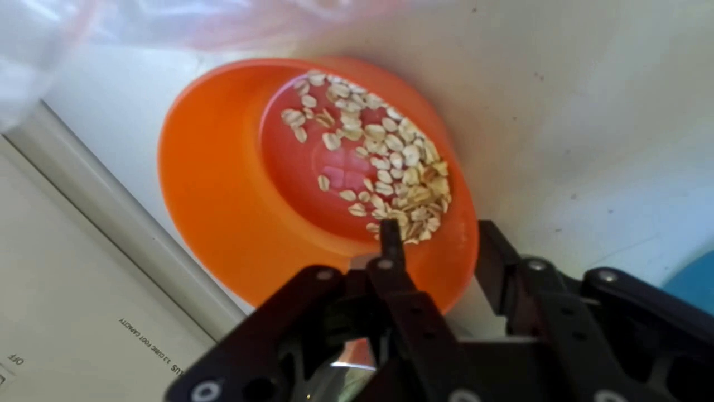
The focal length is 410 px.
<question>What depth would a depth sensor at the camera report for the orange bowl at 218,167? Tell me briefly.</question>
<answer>It's about 17.3 cm away.</answer>
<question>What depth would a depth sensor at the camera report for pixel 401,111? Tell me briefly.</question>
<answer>Roughly 11.1 cm.</answer>
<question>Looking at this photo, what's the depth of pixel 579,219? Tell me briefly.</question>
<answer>That's 16.5 cm.</answer>
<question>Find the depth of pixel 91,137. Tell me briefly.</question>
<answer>Its depth is about 23.1 cm.</answer>
